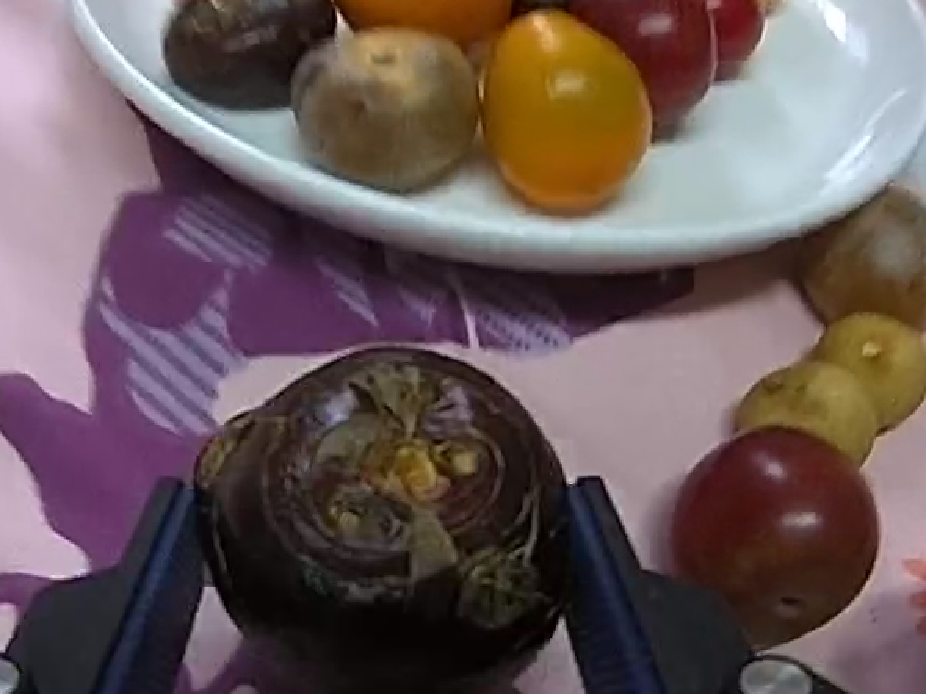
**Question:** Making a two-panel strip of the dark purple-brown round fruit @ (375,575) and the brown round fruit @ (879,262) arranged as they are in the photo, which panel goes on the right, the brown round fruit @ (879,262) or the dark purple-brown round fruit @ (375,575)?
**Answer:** the brown round fruit

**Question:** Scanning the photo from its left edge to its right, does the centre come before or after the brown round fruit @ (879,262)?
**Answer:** before

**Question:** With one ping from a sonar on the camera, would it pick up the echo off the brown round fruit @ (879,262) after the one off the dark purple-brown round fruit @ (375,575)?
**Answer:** yes

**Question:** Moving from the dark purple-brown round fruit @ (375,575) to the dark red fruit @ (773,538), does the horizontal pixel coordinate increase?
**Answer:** yes

